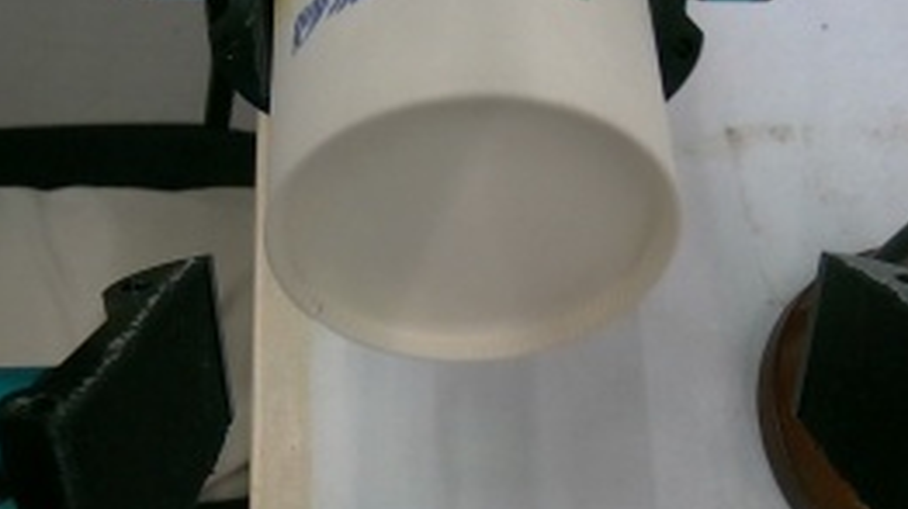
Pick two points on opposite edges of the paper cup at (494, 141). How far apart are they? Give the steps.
True size ≈ 4.8 cm
Endpoints: (272, 141), (667, 141)
Apparent size = 667 − 272 = 395 px
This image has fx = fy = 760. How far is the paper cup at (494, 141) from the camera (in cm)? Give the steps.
Depth = focal length × true size / apparent size = 760 × 4.8 / 395 = 9.2 cm
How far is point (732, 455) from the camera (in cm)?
21.5
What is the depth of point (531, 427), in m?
0.215
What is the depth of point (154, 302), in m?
0.087
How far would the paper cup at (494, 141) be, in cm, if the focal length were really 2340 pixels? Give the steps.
Depth = focal length × true size / apparent size = 2340 × 4.8 / 395 = 28.4 cm
